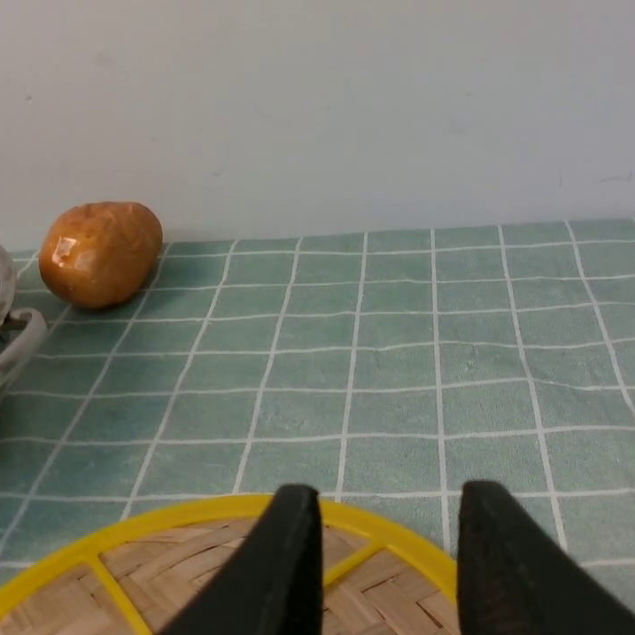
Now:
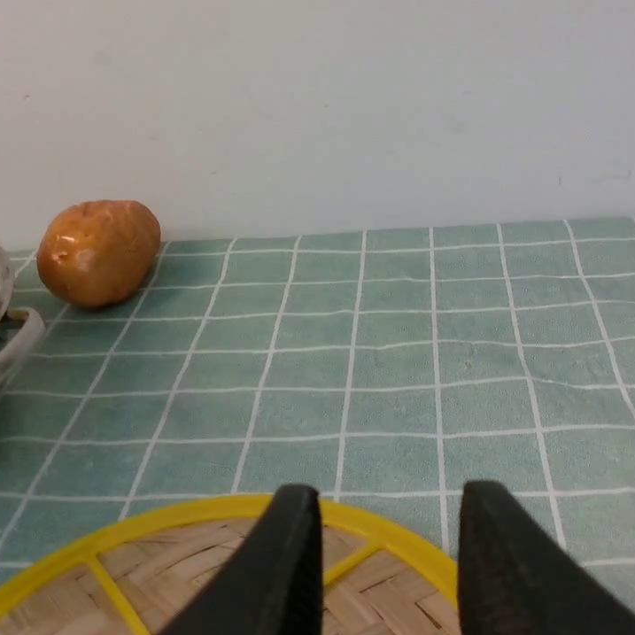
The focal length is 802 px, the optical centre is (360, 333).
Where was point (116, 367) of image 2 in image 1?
[118, 367]
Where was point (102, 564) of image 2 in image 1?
[103, 564]
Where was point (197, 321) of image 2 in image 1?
[198, 322]
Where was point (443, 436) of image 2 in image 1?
[444, 437]
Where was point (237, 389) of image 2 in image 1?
[239, 390]
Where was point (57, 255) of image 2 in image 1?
[58, 256]
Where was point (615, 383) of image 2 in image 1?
[616, 384]
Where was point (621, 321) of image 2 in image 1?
[622, 323]
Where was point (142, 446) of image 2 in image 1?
[143, 447]
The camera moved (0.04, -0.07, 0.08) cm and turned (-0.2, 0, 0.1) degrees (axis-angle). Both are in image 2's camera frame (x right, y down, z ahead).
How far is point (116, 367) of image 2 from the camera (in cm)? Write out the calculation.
In image 1: (118, 367)
Lens distortion: small
Without the rotation = (118, 367) rotated by (0.2, 0, -0.1) degrees = (118, 365)
Parallax in x = 118 − 116 = 2 px, too small to triangulate
Depth ≈ 46.0 cm
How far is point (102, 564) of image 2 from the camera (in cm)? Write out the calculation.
In image 1: (103, 564)
Lens distortion: small
Without the rotation = (103, 564) rotated by (0.2, 0, -0.1) degrees = (104, 561)
Parallax in y = 561 − 564 = -3 px, too small to triangulate
Depth ≈ 32.1 cm
